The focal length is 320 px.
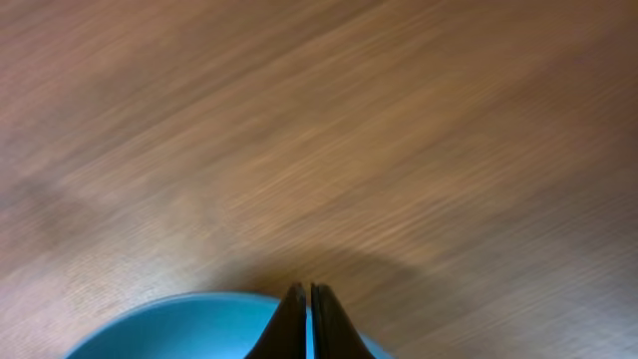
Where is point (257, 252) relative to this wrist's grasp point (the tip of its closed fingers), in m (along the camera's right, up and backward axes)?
(-0.032, -0.006, -0.083)

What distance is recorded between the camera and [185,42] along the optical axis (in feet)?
0.689

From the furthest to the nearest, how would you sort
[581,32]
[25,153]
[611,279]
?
1. [25,153]
2. [581,32]
3. [611,279]

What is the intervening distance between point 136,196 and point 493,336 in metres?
0.209

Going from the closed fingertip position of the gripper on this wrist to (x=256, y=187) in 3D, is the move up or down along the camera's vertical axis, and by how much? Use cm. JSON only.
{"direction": "up", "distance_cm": 2.9}

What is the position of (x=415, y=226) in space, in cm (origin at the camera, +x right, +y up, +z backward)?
(5.2, -2.5, -16.9)

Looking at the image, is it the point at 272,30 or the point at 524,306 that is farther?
the point at 272,30

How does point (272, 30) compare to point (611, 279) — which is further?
point (272, 30)

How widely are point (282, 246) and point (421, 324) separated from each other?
81 mm

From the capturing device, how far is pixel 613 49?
17.3 cm

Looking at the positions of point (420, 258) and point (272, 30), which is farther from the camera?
point (272, 30)

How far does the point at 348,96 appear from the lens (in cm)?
18.8

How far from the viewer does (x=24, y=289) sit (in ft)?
0.630

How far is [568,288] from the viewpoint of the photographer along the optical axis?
154mm

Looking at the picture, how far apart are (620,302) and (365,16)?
0.650 feet

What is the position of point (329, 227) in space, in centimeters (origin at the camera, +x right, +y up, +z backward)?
(0.7, -2.7, -17.5)

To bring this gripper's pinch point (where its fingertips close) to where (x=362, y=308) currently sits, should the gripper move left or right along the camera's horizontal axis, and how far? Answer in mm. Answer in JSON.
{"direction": "right", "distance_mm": 24}

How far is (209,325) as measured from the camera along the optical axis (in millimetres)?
163

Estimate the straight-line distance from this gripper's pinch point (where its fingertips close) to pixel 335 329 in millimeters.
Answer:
31

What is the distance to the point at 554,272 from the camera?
0.512 feet

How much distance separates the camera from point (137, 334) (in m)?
0.161

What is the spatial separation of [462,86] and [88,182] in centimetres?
23.1

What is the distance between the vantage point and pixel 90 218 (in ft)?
0.640

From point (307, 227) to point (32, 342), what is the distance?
0.173m

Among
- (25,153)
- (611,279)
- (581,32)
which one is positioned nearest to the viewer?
(611,279)

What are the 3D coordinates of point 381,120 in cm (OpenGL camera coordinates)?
(3.7, 3.3, -18.2)

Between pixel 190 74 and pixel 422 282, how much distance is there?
18.4cm
